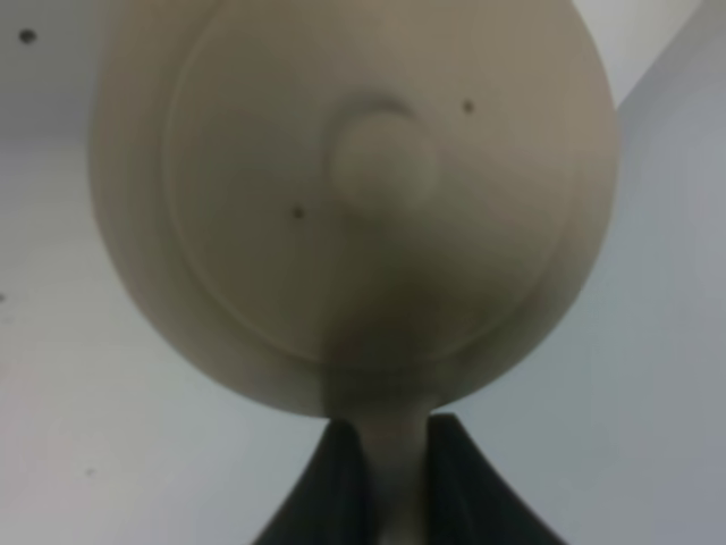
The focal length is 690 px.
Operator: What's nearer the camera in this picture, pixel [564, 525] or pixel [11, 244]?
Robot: pixel [11, 244]
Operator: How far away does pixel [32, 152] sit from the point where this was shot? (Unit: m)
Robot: 0.192
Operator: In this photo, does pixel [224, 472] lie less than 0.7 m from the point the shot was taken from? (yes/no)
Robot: yes
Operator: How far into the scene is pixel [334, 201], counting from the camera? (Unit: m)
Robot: 0.181
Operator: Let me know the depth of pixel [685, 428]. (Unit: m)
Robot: 0.508
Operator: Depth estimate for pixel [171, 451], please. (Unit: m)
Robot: 0.381
